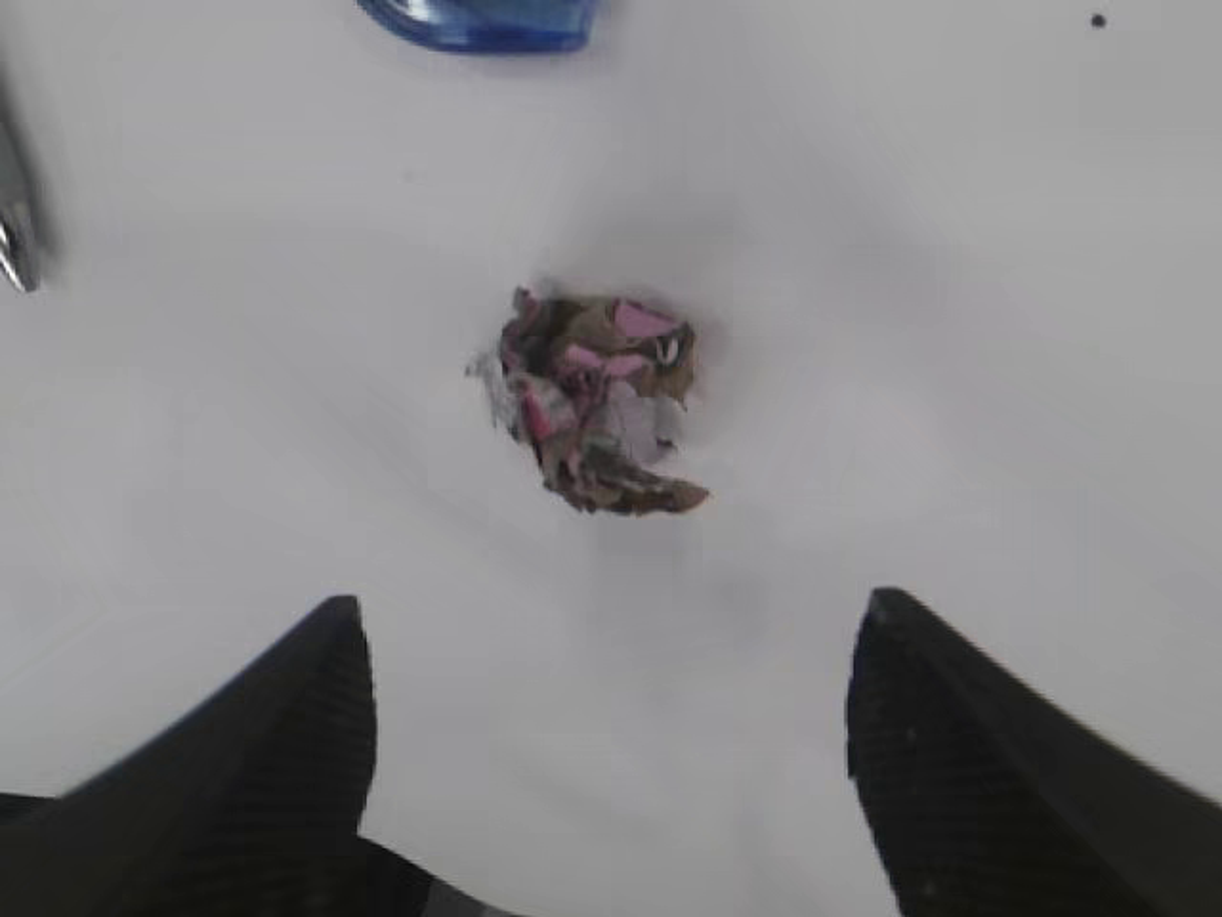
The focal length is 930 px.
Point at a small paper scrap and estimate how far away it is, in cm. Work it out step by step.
Pixel: (579, 373)
Endpoints: (581, 508), (600, 299)
Apparent size = sqrt((600 - 581)^2 + (508 - 299)^2) = 210 px
True size: about 3.8 cm
Distance = focal length * true size / apparent size = 930 * 3.8 / 210 = 16.8 cm
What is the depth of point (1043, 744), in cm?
8.1
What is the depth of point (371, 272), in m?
0.179
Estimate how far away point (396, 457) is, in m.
0.192
